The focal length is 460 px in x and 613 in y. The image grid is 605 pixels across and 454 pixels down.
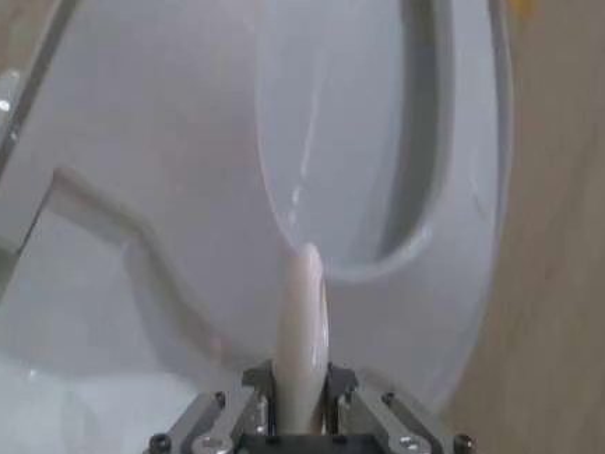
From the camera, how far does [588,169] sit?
71.6 centimetres

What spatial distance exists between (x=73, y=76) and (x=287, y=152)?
0.573 ft

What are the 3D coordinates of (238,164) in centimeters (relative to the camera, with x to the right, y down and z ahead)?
(-4.2, -3.0, 28.8)

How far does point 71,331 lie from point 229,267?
104 mm

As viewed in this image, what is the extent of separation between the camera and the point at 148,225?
281 mm

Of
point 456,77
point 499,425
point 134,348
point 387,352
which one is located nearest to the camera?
point 134,348

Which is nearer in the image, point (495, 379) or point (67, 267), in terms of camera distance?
point (67, 267)

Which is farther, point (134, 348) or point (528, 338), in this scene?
point (528, 338)

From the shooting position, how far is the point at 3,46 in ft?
1.597

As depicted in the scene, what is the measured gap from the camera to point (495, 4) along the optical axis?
1.606 feet

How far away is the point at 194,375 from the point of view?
0.339m

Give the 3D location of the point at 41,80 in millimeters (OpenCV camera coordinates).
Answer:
(-138, -58, 233)

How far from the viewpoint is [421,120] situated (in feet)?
1.440

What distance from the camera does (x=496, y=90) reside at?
0.477m

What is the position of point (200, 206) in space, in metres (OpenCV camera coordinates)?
(-0.066, -0.010, 0.287)

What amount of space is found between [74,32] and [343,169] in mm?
241

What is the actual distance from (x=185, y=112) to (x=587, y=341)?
60.3 centimetres

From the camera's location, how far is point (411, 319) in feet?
1.218

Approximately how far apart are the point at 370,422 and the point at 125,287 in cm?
20.5

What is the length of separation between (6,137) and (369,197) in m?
0.295

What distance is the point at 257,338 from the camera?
1.113 ft

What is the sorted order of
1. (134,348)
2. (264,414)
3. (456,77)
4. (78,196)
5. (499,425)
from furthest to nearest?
(499,425) → (456,77) → (134,348) → (78,196) → (264,414)

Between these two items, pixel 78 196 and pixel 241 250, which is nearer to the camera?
pixel 78 196
